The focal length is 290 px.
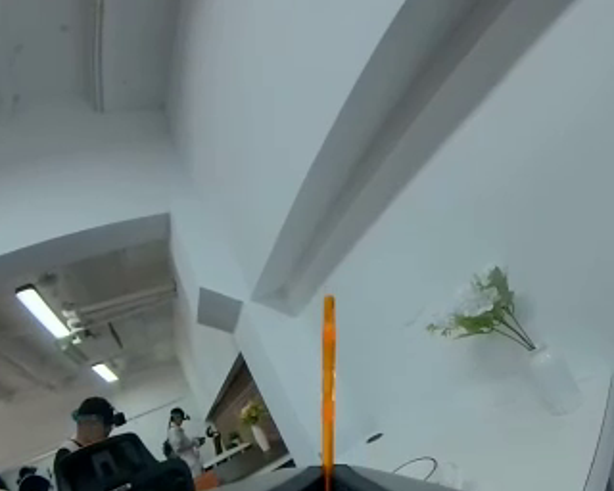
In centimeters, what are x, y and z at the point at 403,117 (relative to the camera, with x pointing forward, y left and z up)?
(67.3, -22.3, 31.1)

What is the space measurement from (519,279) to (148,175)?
183.3 cm

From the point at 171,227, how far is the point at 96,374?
18.335 feet

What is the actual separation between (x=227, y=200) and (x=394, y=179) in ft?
2.532

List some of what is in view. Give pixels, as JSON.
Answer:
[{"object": "rod", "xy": [329, 417]}]

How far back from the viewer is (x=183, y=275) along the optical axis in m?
1.551

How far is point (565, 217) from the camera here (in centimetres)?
40.9

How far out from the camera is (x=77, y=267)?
9.283 ft

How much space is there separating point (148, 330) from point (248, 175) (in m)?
4.624

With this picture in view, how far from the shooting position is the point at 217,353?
236.0 centimetres

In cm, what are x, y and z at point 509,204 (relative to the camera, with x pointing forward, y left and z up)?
(49.4, -38.1, 9.7)

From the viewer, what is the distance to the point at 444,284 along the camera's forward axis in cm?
63.6

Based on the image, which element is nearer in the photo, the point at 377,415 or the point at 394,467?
the point at 394,467

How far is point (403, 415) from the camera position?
78.2 centimetres

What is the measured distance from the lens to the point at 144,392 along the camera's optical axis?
5150 millimetres

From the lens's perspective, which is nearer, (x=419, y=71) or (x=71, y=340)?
(x=419, y=71)

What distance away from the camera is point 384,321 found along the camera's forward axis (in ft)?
2.678

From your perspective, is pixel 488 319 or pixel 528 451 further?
pixel 488 319
